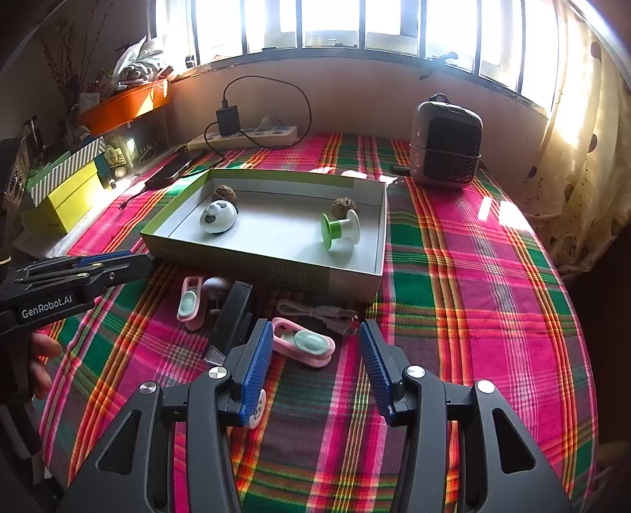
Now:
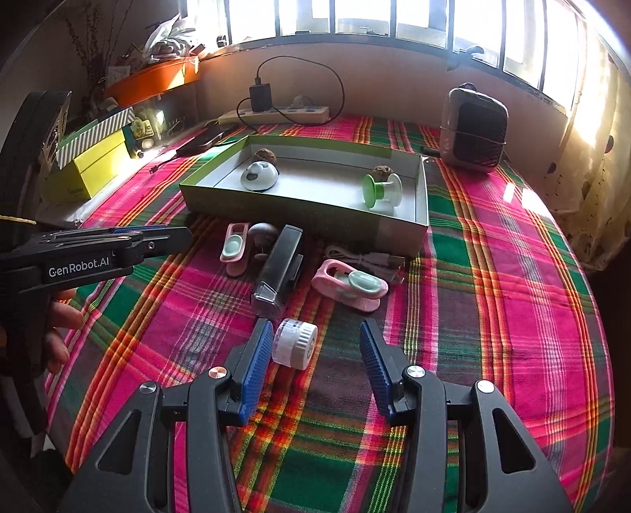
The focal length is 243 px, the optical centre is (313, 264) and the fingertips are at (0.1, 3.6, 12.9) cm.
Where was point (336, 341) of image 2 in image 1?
[286, 398]
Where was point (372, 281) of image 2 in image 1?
[318, 342]
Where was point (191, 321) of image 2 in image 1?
[157, 375]
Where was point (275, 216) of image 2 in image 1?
[229, 268]
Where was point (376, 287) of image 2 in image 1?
[322, 348]
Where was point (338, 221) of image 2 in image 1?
[290, 272]
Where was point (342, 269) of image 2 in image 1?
[290, 328]
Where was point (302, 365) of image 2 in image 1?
[254, 423]
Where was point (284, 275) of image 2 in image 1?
[233, 336]
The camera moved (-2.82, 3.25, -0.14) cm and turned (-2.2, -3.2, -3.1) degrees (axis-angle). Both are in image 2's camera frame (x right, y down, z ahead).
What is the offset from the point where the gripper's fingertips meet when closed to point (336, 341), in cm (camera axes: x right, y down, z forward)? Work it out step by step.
In image 1: (286, 398)
Lens distortion: too large to triangulate
Depth ~ 14.7 cm
Right of the camera = (x - centre x) * depth / focal length = (336 - 313) * 14.7 / 243 = 1.4 cm
Down from the camera = (y - centre y) * depth / focal length = (341 - 264) * 14.7 / 243 = 4.7 cm
From the fingertips = (right, down, depth) - fingertips = (1.4, 4.7, 14.7) - (0.1, 3.6, 12.9) = (1.3, 1.1, 1.8) cm
Between the fingers? maybe
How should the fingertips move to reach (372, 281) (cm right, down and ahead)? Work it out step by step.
In image 1: (318, 342)
Lens distortion: small
Corrected for the turn = (318, 342) rotated by (2.2, 3.2, 3.1) degrees = (328, 333)
Parallax in y = 333 - 281 = 52 px
Pixels from centre = 333 - 264 = 69 px
Depth = (focal length * move down - pixels from centre * move ahead) / parallax = (243 * 3.25 - 69 * (-0.14)) / 52 = (789.75 - (-9.66)) / 52 = 799.41 / 52 = 15.4 cm
Right of the camera = (x - centre x) * depth / focal length = (372 - 313) * 15.4 / 243 = 3.7 cm
Down from the camera = (y - centre y) * depth / focal length = (281 - 264) * 15.4 / 243 = 1.1 cm
From the fingertips = (right, down, depth) - fingertips = (3.7, 1.1, 15.4) - (0.1, 3.6, 12.9) = (3.6, -2.5, 2.5) cm
Between the fingers? no
